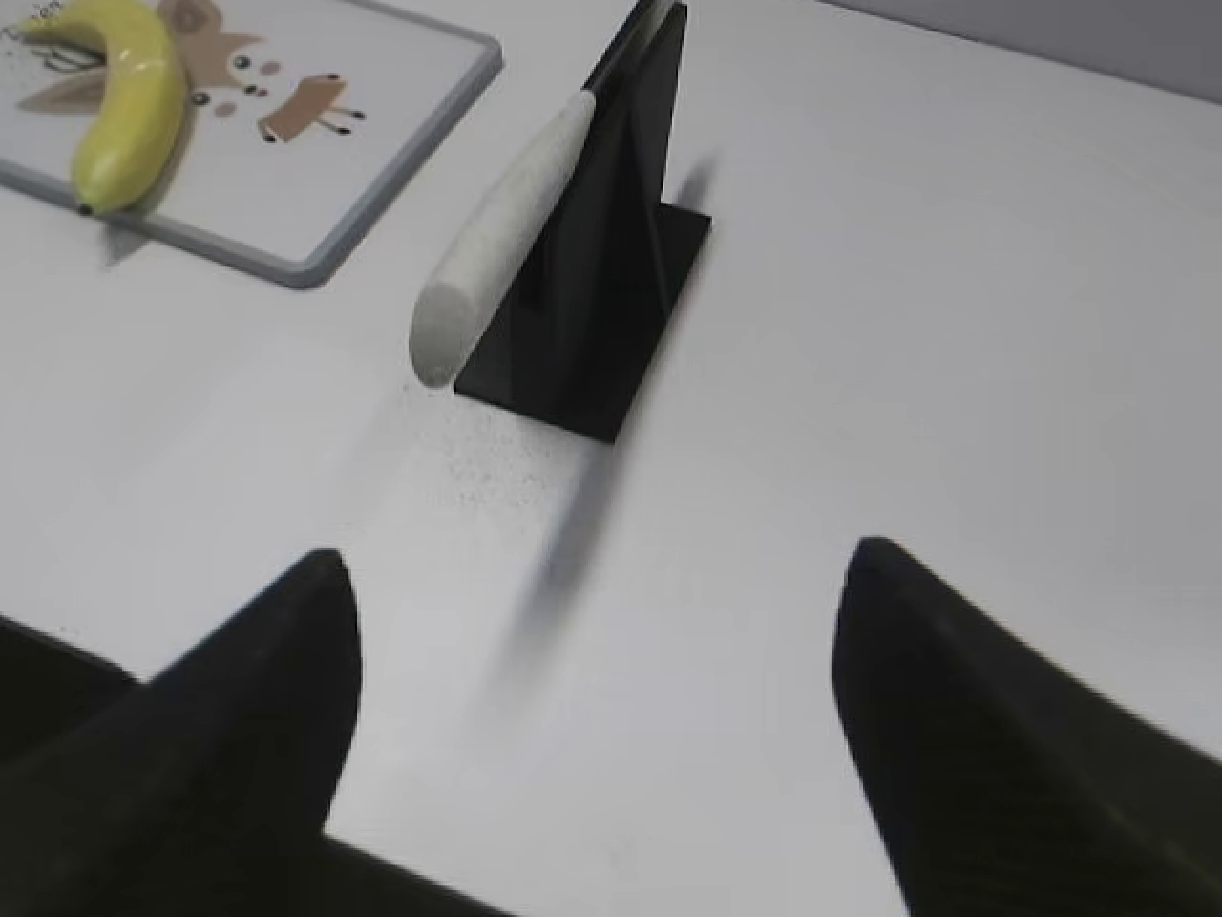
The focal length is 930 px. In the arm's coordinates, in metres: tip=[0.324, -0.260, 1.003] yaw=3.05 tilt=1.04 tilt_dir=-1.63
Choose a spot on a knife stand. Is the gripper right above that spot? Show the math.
Knife stand: at (590, 268)
Going straight down, the gripper lands at: (632, 906)
Gap right in the image ≈ -0.009 m
Gap up in the image ≈ 0.228 m
Image right, in the arm's axes = (cos(yaw), sin(yaw)) = (cos(3.05), sin(3.05)) = (-0.996, 0.091)
Image up, in the arm's axes = (-sin(yaw), cos(yaw)) = (-0.091, -0.996)
Move = gap right × image right + gap up × image up = -0.009 × (-0.996, 0.091) + 0.228 × (-0.091, -0.996) = (-0.012, -0.228) m
Target = tip + move = (0.324, -0.260) + (-0.012, -0.228) = (0.312, -0.488) m
Distance to move = √((-0.012)² + (-0.228)²) = 0.228 m
Lined up (within 0.02 m)? 0.228 ≥ 0.02, so no
